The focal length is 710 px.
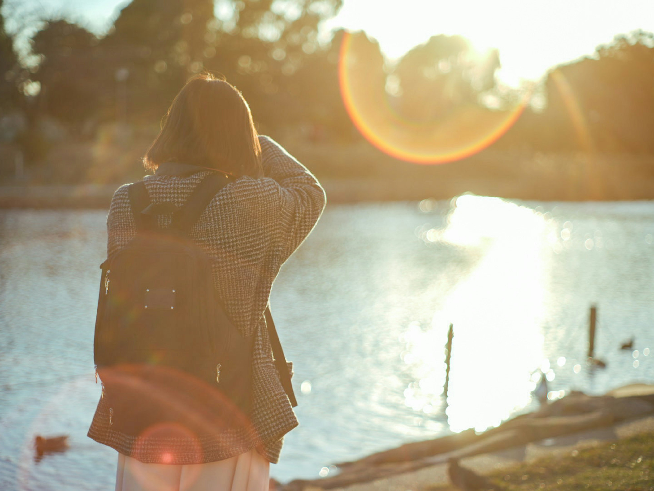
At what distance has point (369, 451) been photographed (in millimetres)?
8778

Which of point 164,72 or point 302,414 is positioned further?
point 164,72

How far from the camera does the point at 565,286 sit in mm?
22816

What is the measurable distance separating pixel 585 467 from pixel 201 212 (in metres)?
4.44

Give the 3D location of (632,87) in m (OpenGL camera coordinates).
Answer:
(31.46, 16.30, -74.22)

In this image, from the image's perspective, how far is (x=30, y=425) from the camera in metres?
8.86

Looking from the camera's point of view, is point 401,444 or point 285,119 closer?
point 401,444

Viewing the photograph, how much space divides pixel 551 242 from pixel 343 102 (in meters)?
32.0

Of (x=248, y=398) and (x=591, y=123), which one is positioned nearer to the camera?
(x=248, y=398)

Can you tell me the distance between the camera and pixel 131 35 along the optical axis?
48115 millimetres

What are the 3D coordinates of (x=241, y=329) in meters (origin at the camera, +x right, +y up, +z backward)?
(-0.24, -0.24, -2.02)

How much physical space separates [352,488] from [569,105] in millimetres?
76979

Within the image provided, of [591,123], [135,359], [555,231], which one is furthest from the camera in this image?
[591,123]

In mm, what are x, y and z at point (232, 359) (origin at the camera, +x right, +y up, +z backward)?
(-267, -322, -2005)

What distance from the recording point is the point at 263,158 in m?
2.24

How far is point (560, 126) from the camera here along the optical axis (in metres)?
77.5

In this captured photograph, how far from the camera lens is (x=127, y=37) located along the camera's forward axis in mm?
48140

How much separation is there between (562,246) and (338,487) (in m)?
29.7

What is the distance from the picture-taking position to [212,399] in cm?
198

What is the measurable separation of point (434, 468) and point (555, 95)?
7780cm

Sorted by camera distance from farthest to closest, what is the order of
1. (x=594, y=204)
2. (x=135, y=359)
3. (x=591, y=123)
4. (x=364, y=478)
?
(x=591, y=123) → (x=594, y=204) → (x=364, y=478) → (x=135, y=359)

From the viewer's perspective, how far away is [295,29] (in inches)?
2358

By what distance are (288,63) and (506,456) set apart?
56.4 m
